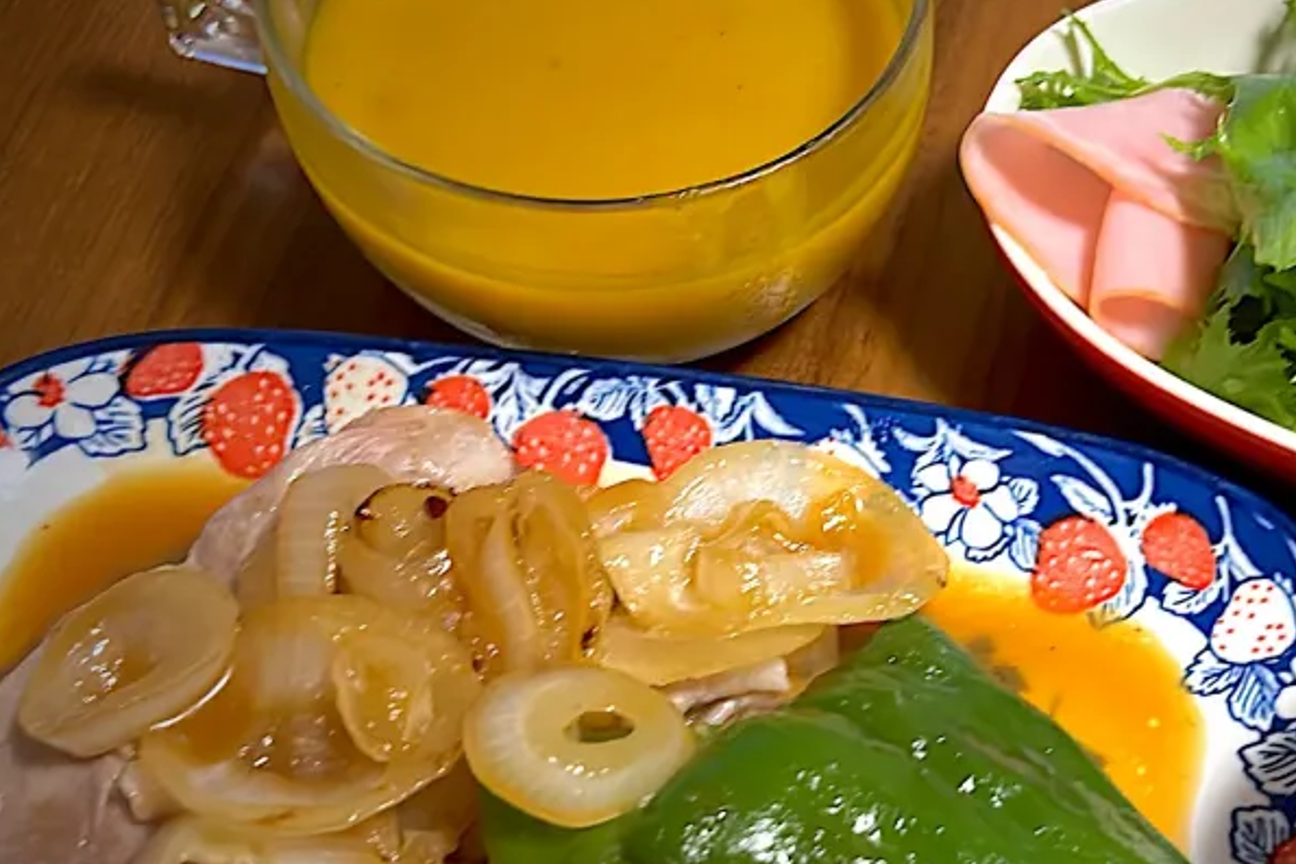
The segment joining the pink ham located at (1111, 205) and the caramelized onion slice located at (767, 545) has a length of 0.08 m.
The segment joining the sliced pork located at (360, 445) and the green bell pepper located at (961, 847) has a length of 0.11 m.
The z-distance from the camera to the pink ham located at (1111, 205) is 0.38 m.
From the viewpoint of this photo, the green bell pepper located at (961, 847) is 0.31 m away.
